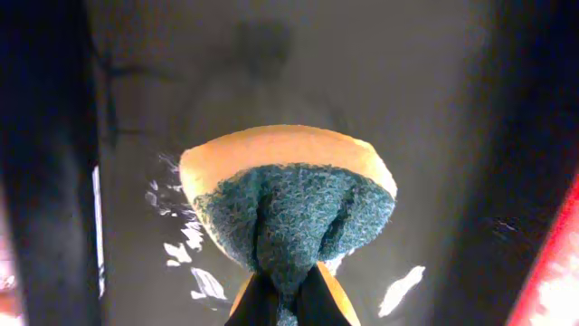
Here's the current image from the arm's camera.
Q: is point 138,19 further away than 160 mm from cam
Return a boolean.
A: false
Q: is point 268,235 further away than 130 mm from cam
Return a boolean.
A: false
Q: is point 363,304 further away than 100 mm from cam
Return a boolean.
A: true
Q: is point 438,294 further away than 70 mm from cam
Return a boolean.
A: true
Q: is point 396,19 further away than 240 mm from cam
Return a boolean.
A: false
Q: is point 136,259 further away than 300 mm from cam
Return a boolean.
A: false
